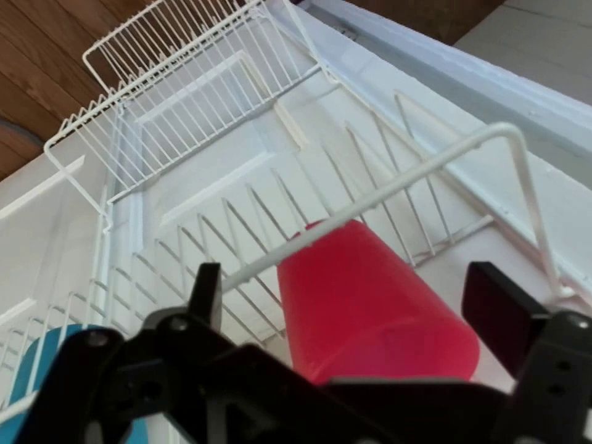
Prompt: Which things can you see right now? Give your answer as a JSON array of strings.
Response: ["red cup", "white wire racks", "white panel", "blue object", "brown wooden surface", "black gripper fingers"]

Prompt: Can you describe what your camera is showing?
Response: My black gripper is open around a red cup beside a white wire rack, with another white rack farther back and a blue object at the lower left.

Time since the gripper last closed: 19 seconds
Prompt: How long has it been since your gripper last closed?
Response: It has been 19 seconds since my gripper last closed.

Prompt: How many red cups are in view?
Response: There is one red cup in view.

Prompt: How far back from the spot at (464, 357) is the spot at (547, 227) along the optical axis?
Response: ~0.088m

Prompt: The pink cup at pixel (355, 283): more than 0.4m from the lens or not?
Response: no

